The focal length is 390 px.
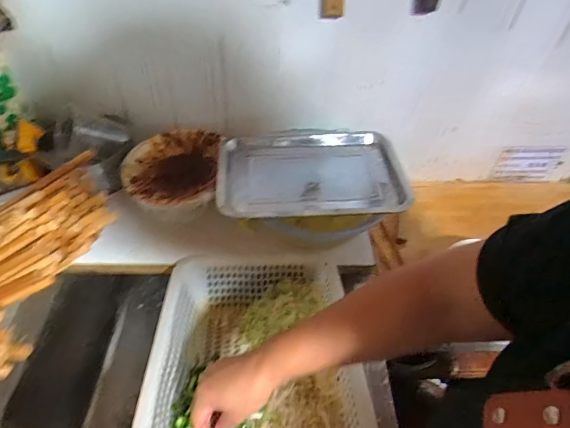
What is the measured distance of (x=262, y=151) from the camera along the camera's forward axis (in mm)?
692

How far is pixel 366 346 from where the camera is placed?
38.8 cm

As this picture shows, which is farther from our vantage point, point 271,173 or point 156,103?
point 156,103

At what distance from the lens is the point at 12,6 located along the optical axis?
2.053 ft

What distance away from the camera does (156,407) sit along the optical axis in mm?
448

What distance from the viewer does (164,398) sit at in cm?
47.1

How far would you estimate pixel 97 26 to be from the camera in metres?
0.719

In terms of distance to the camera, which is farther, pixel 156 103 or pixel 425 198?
pixel 425 198

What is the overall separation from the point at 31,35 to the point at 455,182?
35.37 inches

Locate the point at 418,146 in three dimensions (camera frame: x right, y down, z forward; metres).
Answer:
(0.296, -0.150, 0.860)

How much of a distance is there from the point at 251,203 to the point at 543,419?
45.5cm

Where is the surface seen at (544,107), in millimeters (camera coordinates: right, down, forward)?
(495, -204, 740)

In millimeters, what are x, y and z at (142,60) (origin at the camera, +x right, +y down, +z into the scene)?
(-271, -292, 733)

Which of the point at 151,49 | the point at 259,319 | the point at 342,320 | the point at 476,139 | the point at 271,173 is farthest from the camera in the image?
the point at 476,139

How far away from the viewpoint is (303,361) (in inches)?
15.71

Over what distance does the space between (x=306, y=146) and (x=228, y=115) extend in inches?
7.99

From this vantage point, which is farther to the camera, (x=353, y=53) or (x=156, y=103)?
(x=156, y=103)

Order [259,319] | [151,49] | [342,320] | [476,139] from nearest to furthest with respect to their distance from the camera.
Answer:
[342,320] < [259,319] < [151,49] < [476,139]

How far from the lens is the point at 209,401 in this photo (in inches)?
16.18

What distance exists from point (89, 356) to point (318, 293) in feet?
1.540

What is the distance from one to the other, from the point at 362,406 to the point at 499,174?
0.677 metres

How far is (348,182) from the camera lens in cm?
65.6

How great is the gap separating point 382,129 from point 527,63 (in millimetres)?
290
